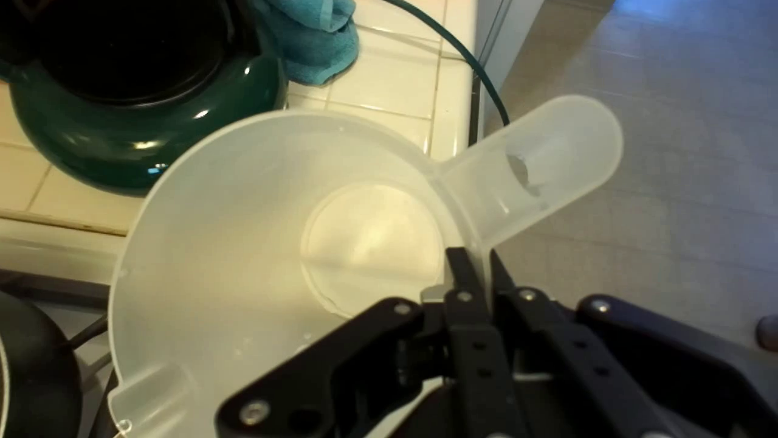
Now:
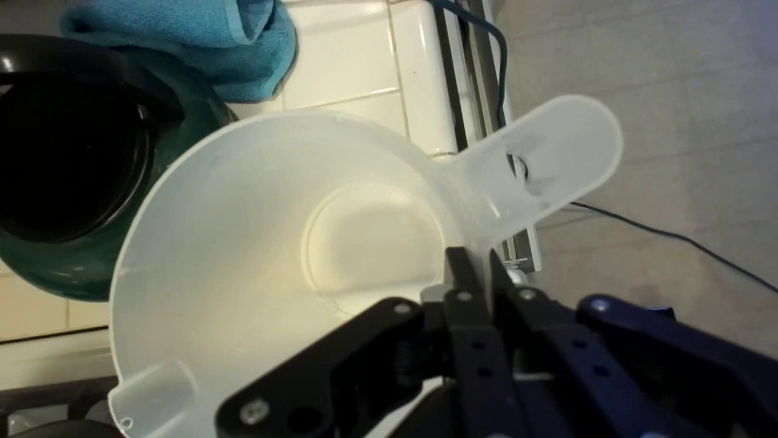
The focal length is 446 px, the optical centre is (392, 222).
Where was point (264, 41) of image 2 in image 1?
[335, 37]
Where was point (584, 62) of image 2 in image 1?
hidden
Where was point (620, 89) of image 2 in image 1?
[565, 239]
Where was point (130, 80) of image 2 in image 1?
out of view
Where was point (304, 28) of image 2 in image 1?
[366, 47]
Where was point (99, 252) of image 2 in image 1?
[130, 130]
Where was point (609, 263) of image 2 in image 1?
hidden
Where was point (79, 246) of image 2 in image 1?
[115, 116]
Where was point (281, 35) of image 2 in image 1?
[350, 41]
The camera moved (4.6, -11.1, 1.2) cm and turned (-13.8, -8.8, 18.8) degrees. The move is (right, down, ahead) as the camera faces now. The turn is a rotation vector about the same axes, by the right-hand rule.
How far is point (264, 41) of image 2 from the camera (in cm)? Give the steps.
Match in image 1: (335, 37)
Lens distortion: small
Corrected for the turn = (335, 37) rotated by (13.8, 8.8, -18.8) degrees = (318, -77)
Shift in y = -77 - 41 = -118 px
Pixels from centre = -77 - 222 = -299 px
Depth = (focal length * move down - pixels from centre * move ahead) / shift = (446 * (-11.1) - (-299) * 1.2) / (-118) = (-4950.6 - (-358.8)) / (-118) = -4591.8 / (-118) = 38.9 cm
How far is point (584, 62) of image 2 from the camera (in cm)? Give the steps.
Match in image 1: hidden, so can't triangulate
Estimated depth ≈ 135.0 cm
